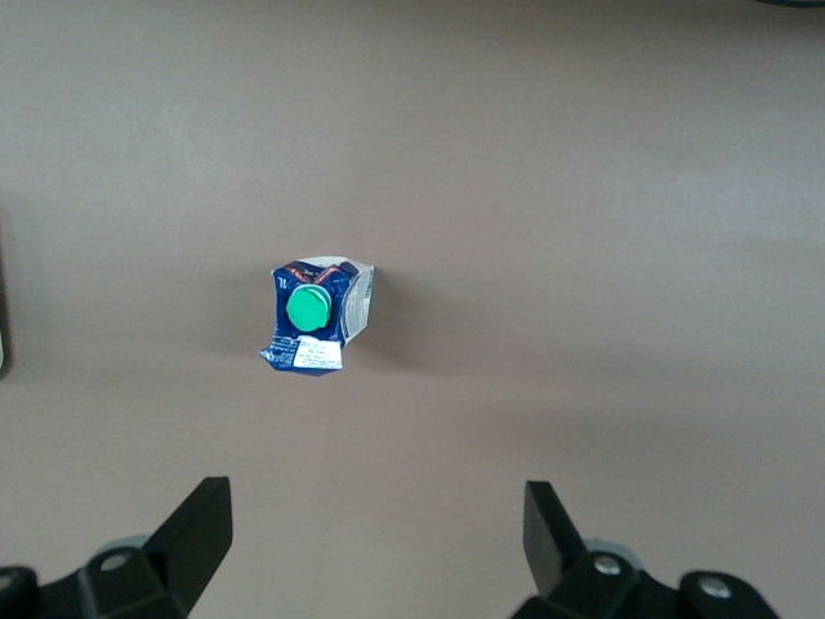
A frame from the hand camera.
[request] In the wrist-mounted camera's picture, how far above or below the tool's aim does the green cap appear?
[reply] Up 4.3 cm
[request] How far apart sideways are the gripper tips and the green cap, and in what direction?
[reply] Left 6.2 cm
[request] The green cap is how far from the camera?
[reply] 35.8 cm
